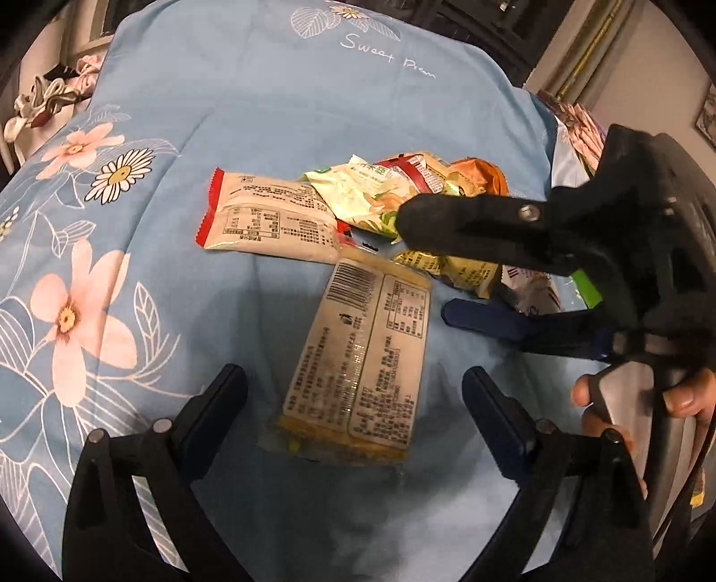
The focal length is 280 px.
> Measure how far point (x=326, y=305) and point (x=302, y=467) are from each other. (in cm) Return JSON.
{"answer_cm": 7.0}
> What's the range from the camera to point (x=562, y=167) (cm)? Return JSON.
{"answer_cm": 48.8}
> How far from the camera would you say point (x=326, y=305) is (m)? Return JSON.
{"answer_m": 0.121}
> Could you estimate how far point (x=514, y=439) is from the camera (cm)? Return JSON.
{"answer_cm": 6.4}
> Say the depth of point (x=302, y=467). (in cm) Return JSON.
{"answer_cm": 8.9}
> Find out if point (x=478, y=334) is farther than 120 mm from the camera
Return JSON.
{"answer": true}
